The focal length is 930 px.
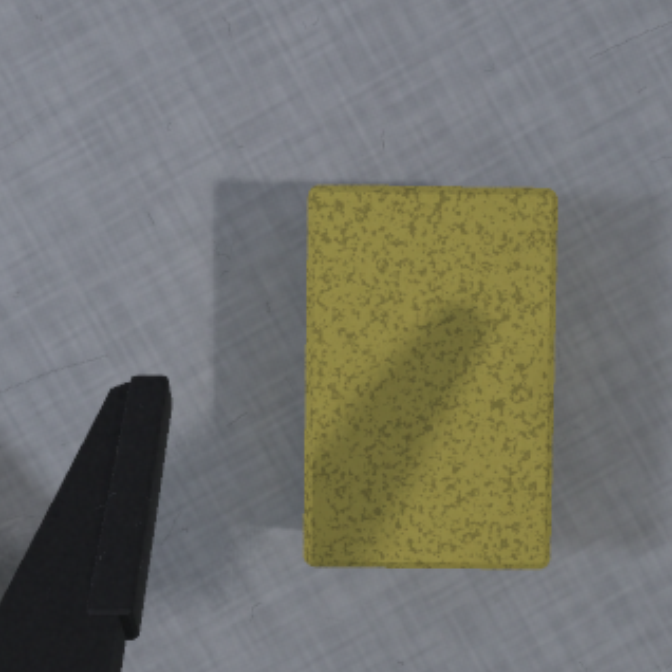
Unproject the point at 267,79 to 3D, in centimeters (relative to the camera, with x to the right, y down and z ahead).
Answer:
(-1.8, -6.9, 24.7)

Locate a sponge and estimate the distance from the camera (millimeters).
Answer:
(430, 377), 215 millimeters

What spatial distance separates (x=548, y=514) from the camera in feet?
0.714

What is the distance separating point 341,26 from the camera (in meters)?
0.247

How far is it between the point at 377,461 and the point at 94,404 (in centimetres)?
8.3

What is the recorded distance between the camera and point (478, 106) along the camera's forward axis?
0.248 m

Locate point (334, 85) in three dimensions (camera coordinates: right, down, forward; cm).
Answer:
(0.0, -6.7, 24.8)

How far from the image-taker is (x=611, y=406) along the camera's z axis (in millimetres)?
252

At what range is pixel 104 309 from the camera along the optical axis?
0.818 ft

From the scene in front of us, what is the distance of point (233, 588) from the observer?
0.252m

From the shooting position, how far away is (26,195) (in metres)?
0.248

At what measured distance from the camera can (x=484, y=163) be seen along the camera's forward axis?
249 millimetres
